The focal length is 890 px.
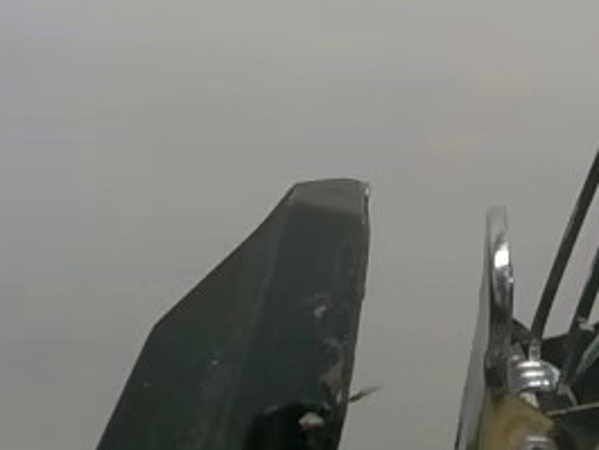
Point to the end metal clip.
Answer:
[530,376]

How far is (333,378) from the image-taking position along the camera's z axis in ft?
0.225

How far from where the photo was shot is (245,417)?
6.5 cm

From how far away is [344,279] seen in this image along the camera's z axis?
77 millimetres

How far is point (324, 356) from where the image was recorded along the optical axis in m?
0.069

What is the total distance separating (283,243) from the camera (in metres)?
0.081

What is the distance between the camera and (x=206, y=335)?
75mm
